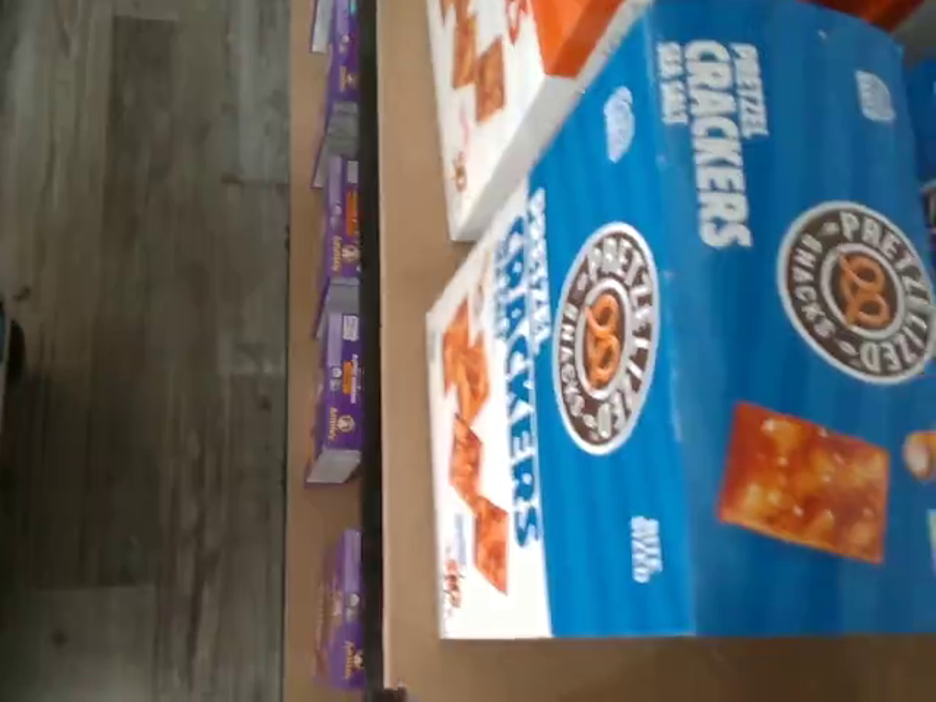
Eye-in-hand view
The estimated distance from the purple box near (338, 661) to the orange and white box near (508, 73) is 24 inches.
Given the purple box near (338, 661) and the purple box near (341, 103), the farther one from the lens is the purple box near (341, 103).
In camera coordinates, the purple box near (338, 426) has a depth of 33 inches.
